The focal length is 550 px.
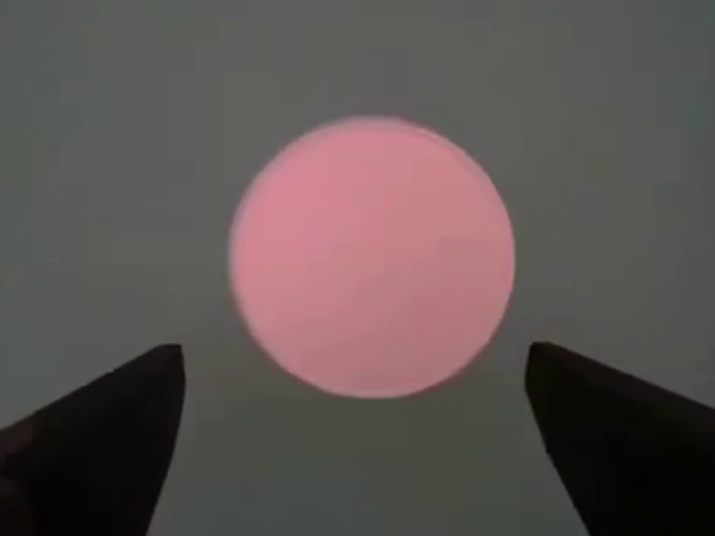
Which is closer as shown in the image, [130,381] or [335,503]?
[130,381]

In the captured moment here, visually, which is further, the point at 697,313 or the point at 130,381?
the point at 697,313

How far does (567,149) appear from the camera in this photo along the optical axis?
0.170m

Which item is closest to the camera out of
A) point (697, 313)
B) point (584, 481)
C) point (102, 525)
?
point (102, 525)

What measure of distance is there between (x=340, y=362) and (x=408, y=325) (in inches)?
0.53

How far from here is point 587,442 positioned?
0.090 metres

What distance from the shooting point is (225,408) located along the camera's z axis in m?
0.149

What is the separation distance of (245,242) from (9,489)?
53 mm

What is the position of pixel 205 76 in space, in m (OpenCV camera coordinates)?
(-0.046, -0.058, 0.163)

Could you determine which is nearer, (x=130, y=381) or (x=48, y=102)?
(x=130, y=381)

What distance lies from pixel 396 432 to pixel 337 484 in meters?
0.022

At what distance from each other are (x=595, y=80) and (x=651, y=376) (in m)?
0.089

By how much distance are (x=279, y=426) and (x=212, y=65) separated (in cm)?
10.9

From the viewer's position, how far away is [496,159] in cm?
16.8

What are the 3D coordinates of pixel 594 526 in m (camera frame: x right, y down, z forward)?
(0.038, 0.041, 0.090)

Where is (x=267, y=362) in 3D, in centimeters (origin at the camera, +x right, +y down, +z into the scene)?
(-2.5, 2.7, 15.2)

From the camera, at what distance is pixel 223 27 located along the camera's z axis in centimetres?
16.5

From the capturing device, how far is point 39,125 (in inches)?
6.12

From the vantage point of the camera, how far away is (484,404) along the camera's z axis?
0.157 metres

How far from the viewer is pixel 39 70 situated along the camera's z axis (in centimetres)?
15.8

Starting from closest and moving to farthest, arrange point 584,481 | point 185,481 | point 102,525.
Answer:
point 102,525 < point 584,481 < point 185,481

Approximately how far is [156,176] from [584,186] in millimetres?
127

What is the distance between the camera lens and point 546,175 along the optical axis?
0.168 meters
